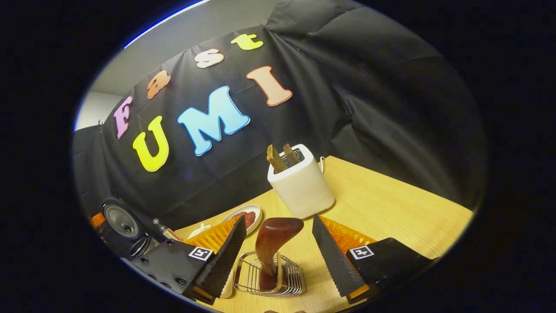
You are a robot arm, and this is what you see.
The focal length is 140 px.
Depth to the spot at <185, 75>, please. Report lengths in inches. 22.8 inches
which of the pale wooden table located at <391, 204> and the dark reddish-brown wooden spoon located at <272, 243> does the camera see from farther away the pale wooden table
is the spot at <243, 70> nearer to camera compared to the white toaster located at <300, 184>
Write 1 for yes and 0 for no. 0
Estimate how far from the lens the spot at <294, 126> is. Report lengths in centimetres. 74.7 centimetres
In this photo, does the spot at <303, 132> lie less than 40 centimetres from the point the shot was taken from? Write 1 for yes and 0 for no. 0
